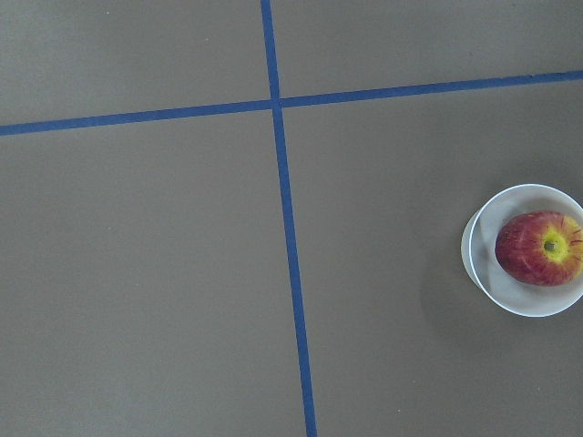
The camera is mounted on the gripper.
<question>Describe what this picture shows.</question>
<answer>A red and yellow apple sits in a white bowl at the right of a plain grey-brown surface crossed by two blue lines.</answer>
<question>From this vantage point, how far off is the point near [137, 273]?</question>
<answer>About 42.1 cm</answer>
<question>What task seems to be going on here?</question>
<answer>Possibly putting an apple in a bowl or taking it out</answer>
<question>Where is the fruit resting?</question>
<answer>The fruit is inside a white bowl on the right side of the surface.</answer>
